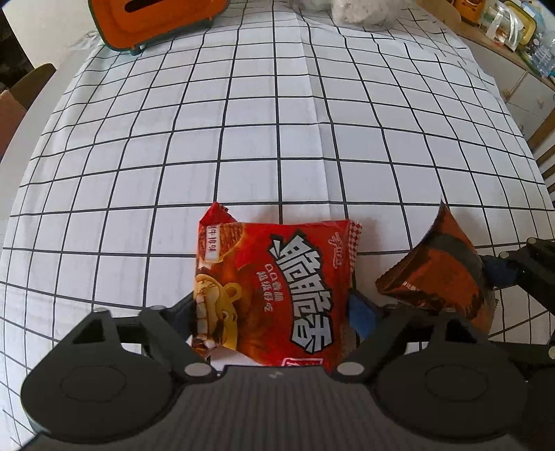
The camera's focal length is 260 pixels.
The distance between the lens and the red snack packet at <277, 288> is 12.3 centimeters.
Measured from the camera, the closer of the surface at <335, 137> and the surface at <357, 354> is the surface at <357, 354>.
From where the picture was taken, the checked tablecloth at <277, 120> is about 21.2 centimeters away.
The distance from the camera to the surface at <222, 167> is 19.4 centimeters.
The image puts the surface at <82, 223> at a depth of 17.8 centimeters.
